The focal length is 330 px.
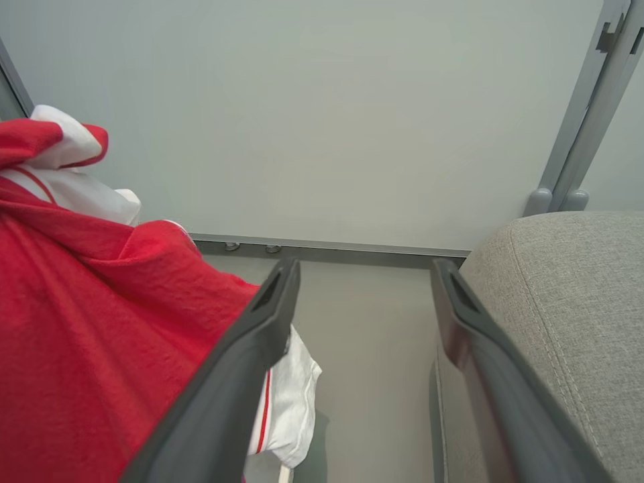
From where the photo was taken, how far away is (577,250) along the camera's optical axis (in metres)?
0.269

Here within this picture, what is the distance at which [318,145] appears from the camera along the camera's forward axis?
0.588 metres

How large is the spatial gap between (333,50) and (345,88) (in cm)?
5.6

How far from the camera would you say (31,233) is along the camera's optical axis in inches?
7.50

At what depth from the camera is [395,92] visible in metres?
0.509

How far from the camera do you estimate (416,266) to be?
2.455ft

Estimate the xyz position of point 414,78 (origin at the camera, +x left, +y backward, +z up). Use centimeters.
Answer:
(-14.3, -49.0, 25.2)

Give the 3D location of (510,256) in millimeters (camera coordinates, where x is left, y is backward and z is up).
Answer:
(-185, -305, -15)

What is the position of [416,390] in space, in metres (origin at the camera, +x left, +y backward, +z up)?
(-0.155, -0.521, -0.244)

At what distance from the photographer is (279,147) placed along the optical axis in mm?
604

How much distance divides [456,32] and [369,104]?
6.29 inches

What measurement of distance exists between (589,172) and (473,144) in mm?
214

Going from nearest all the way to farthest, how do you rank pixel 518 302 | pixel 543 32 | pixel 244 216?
pixel 518 302 → pixel 543 32 → pixel 244 216

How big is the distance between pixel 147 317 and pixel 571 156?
2.117ft

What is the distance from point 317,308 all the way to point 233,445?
0.620m

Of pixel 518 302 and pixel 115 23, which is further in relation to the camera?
pixel 115 23

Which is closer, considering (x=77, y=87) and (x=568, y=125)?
(x=568, y=125)

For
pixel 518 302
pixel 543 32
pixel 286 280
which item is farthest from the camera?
pixel 543 32

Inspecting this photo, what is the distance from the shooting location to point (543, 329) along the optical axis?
9.20 inches

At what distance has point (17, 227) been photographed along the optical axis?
0.605ft

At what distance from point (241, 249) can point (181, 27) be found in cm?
48.5

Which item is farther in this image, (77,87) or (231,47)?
(77,87)

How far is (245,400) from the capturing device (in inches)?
2.77
